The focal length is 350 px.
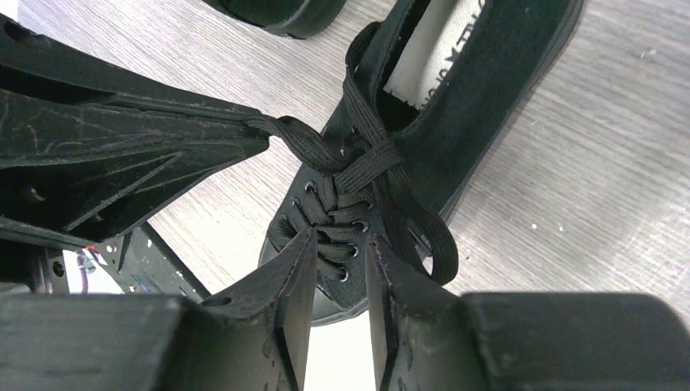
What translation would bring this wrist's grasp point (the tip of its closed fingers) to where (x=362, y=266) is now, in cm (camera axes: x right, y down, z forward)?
(1.2, 2.2, 4.5)

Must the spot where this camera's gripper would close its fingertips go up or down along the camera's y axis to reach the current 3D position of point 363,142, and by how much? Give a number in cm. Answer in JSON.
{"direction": "up", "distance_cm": 3.8}

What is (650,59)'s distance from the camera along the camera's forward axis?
143 mm

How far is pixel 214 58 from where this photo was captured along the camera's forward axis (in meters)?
0.279

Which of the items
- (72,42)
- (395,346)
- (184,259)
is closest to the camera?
(395,346)

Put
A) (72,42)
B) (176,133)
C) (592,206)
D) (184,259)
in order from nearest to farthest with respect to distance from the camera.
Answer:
(176,133), (592,206), (184,259), (72,42)

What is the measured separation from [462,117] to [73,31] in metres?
0.463

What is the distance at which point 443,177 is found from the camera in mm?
158

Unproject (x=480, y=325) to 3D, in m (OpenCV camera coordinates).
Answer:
(0.013, 0.012, 0.034)

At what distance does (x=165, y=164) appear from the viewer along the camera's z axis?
127 mm

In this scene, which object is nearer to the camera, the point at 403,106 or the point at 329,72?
the point at 403,106

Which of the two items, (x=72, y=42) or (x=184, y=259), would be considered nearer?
(x=184, y=259)

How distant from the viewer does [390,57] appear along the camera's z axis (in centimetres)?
14.7

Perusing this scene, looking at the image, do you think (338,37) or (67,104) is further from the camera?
(338,37)

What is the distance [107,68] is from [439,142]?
121 millimetres

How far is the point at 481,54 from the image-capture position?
0.128m

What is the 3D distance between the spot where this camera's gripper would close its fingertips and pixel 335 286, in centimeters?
6.2

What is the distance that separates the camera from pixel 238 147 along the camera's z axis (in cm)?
14.4

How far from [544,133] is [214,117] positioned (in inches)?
5.88

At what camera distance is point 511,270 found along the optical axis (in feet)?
0.613

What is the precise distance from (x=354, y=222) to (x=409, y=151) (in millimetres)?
54

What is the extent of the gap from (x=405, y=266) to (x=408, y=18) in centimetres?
10.3

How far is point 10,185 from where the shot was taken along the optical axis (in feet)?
0.326

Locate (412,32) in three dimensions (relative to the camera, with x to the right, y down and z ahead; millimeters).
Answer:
(30, -74, 158)

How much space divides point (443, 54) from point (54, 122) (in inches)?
5.96

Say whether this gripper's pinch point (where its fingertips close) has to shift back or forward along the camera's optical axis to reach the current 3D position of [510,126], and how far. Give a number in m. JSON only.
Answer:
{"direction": "forward", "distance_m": 0.026}

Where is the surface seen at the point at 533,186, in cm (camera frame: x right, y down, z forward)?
(9.3, -0.5, 17.4)
